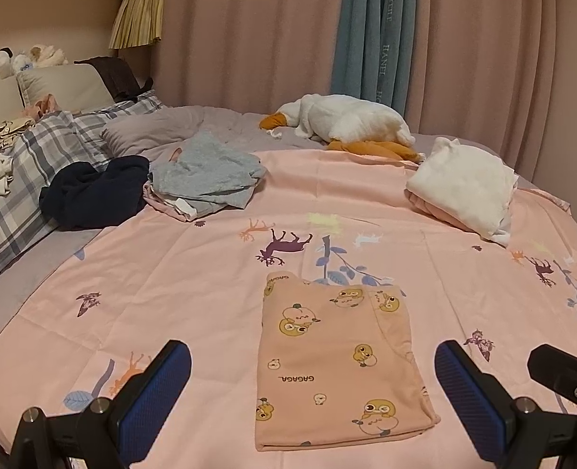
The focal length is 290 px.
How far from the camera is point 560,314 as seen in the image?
0.364m

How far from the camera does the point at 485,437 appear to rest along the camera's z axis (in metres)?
0.054

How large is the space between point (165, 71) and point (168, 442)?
1633mm

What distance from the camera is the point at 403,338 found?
0.312 meters

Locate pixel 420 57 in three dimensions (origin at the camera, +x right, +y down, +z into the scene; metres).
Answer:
(0.604, -0.877, 1.132)

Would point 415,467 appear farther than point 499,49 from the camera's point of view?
No

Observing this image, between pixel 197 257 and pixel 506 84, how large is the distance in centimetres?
167.8

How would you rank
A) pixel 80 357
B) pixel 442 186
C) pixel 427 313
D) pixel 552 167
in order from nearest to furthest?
pixel 80 357
pixel 427 313
pixel 442 186
pixel 552 167

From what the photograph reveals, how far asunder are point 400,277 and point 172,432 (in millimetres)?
410

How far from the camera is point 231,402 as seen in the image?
10.31 inches

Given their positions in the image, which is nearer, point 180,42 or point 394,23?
point 394,23

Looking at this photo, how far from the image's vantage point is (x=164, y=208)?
626mm

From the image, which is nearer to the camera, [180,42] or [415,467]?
[415,467]

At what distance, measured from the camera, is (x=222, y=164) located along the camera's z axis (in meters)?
0.713

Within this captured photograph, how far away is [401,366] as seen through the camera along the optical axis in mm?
280

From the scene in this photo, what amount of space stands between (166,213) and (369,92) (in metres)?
1.128

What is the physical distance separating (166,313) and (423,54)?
1.474 meters

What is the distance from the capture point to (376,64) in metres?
1.199

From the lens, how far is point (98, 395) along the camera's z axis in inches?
9.55

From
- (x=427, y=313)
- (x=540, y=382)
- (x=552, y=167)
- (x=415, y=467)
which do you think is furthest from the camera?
(x=552, y=167)

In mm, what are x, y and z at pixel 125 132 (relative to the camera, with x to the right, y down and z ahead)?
(-498, -318, 762)

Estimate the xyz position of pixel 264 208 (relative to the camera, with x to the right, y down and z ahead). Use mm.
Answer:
(-55, -60, 675)

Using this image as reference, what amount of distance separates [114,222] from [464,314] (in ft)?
2.297
